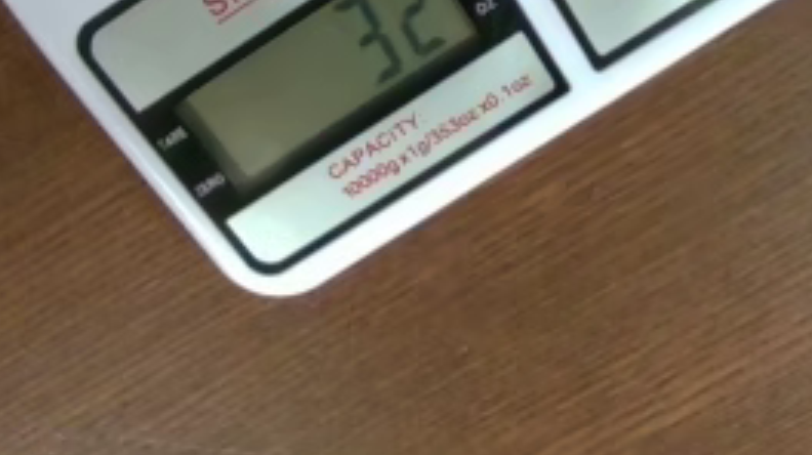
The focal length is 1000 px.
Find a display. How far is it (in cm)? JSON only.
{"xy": [389, 29], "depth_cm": 17.6}
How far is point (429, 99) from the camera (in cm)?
18.1
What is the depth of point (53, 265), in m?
0.203
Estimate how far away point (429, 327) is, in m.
0.210
